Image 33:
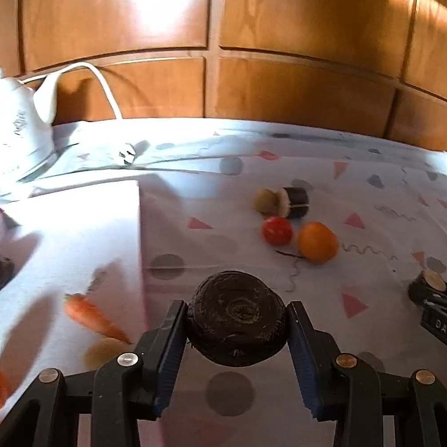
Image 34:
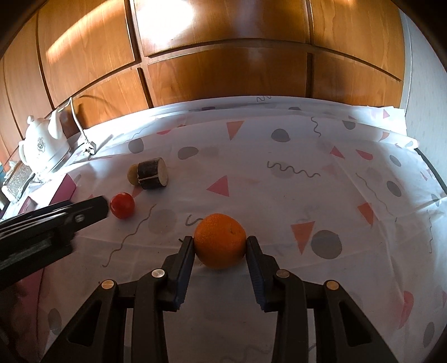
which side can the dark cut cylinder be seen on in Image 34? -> left
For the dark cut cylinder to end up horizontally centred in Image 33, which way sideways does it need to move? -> left
